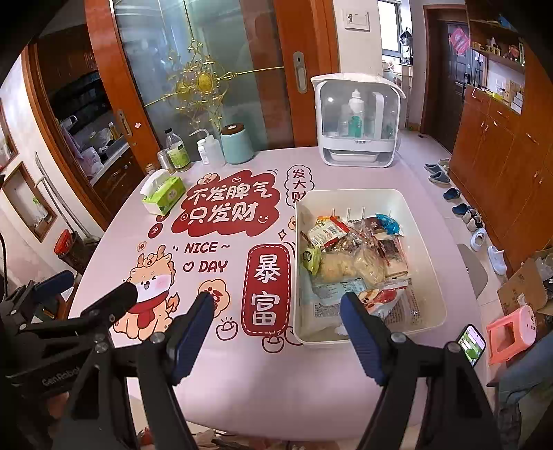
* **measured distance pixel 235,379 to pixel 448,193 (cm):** 214
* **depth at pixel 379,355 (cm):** 7
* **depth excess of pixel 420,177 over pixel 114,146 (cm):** 39
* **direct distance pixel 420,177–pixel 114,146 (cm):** 288
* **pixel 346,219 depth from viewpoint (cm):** 49
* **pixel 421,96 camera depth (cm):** 198
